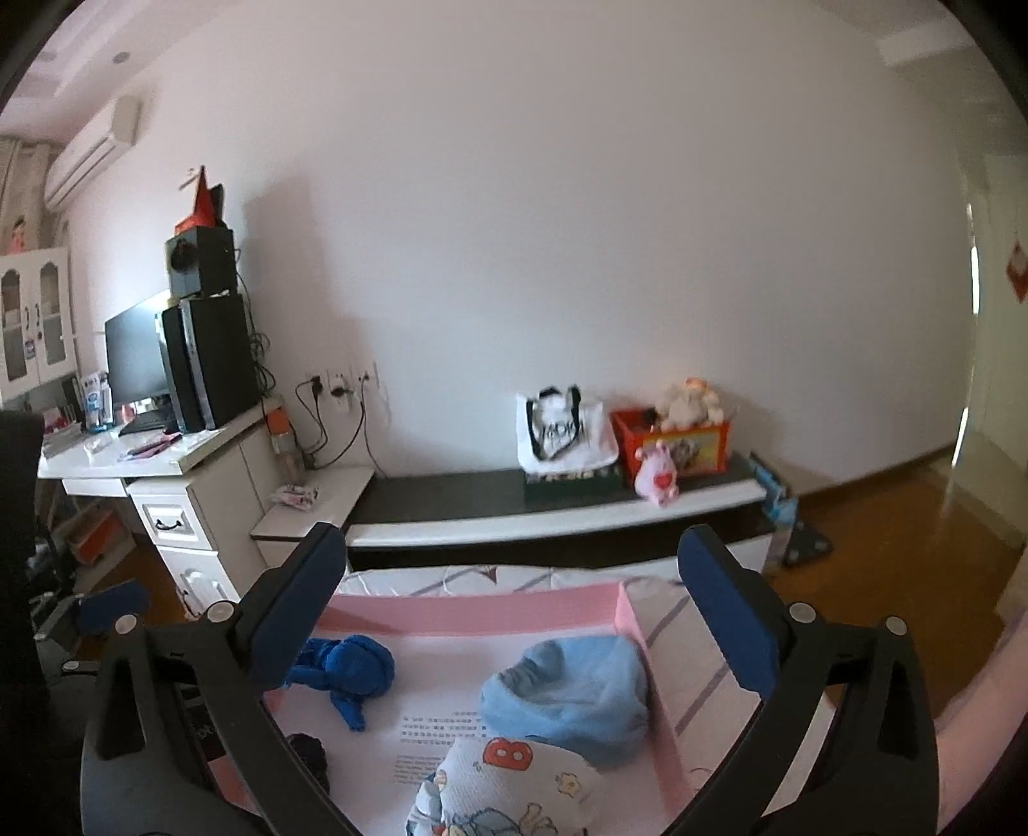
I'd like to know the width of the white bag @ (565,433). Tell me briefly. Best guess: 297 millimetres.
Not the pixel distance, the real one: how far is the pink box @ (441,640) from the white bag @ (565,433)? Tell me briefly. approx 918 millimetres
